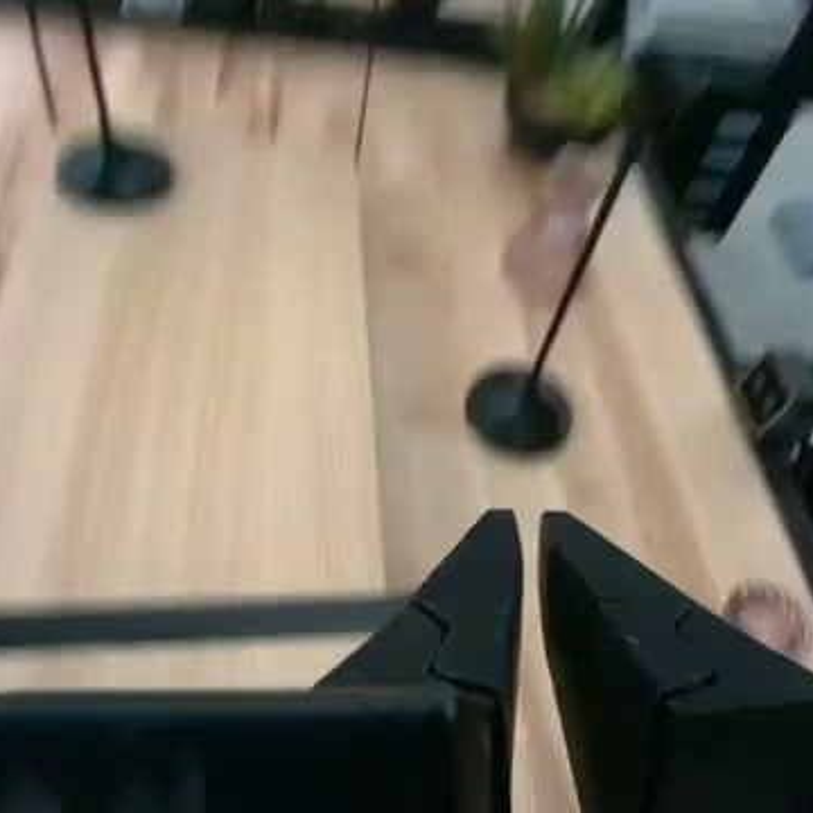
1. How much approach distance remains between the fingertips and the black holder near column 516, row 405? Round it.
Approximately 0.30 metres.
